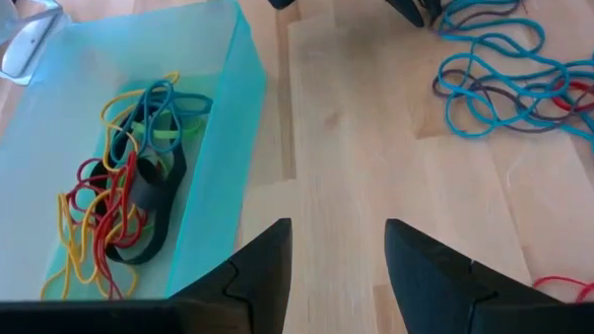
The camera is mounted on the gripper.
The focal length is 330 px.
- farther from camera: pixel <104, 127> or pixel <316, 68>?
- Pixel <104, 127>
- farther from camera: pixel <327, 76> or pixel <453, 117>?
- Pixel <327, 76>
- farther from camera: pixel <477, 235> or pixel <521, 30>?
- Pixel <521, 30>
- Pixel <521, 30> and pixel <184, 221>: distance?
- 263 mm
- Tell me the distance from the camera to pixel <184, 221>.
- 175 mm
- What's the spatial distance between pixel <316, 68> and pixel <453, 117>?
- 116 mm
- How far off is pixel <477, 235> from pixel <104, 127>?
- 334 mm
